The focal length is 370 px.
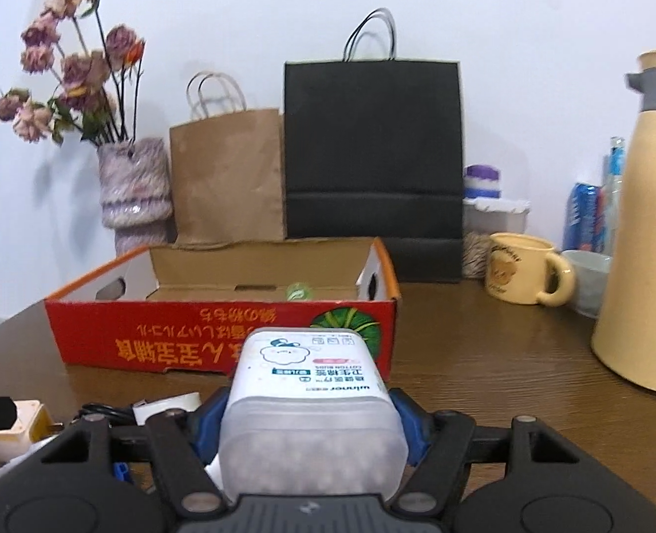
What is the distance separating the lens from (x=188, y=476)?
58 millimetres

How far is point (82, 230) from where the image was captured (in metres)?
0.691

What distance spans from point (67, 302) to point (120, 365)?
0.078 m

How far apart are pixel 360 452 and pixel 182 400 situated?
0.459 ft

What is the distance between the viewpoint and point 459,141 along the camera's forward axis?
1.530ft

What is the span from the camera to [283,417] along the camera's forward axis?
0.310 ft

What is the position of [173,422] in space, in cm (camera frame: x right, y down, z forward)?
(-4.1, 4.1, 8.4)

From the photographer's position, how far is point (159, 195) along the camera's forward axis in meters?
0.568

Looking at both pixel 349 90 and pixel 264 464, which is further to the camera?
pixel 349 90

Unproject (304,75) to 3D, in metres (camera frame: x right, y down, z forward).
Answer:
(-0.031, -0.276, 0.476)

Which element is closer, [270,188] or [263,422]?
[263,422]

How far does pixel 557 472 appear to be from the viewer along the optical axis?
54 mm

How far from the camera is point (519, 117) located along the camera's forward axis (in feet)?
1.797

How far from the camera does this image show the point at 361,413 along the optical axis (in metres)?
0.099

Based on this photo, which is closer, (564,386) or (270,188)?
(564,386)

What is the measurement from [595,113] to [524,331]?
0.502 m

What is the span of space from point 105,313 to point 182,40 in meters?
0.562

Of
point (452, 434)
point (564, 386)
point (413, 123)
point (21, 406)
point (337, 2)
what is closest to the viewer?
point (452, 434)

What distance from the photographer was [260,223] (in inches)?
22.45

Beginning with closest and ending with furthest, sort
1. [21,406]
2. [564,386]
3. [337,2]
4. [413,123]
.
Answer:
[21,406] < [564,386] < [413,123] < [337,2]

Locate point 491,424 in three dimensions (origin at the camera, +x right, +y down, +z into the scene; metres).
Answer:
(0.116, 0.107, 0.220)

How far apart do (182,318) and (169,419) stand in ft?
0.640

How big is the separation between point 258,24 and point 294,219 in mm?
378
